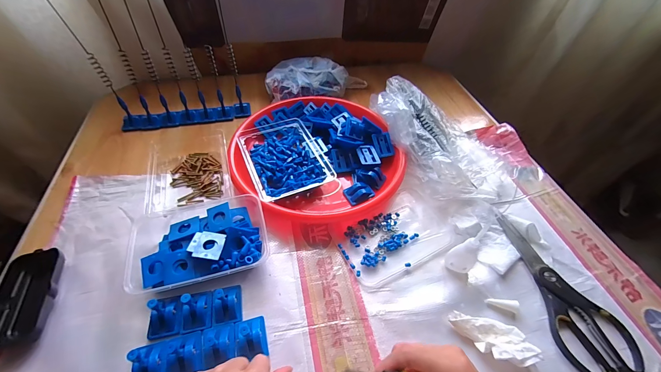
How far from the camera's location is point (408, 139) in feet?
1.535

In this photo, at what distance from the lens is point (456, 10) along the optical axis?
77.7 centimetres

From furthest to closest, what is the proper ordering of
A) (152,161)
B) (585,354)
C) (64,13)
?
(64,13) > (152,161) > (585,354)

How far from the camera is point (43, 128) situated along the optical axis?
0.671 m

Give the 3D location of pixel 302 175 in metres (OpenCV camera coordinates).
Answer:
(-0.047, -0.017, 0.462)

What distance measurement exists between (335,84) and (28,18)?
0.570 m

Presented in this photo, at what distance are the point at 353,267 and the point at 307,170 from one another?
0.596ft

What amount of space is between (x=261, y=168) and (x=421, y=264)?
287 mm

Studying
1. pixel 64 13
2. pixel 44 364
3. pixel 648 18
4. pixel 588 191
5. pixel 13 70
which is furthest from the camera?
pixel 588 191

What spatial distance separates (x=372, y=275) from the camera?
38.1cm

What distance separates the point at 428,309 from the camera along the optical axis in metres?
0.352

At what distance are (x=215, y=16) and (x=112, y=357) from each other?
65.0 cm

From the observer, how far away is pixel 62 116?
701 millimetres

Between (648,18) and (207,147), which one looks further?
(648,18)

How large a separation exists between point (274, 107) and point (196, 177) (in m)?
0.204

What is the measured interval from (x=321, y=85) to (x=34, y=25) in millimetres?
533

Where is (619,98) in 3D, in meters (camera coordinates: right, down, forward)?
(1.197, -0.361, 1.161)

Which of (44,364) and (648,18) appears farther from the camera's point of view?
(648,18)

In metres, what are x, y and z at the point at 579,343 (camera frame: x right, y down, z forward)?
(0.301, 0.190, 0.338)

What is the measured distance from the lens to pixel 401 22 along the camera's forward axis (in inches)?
27.87

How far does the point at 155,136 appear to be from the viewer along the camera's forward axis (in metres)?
0.550

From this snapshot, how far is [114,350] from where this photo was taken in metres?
0.312

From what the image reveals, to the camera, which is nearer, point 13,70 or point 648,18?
point 13,70
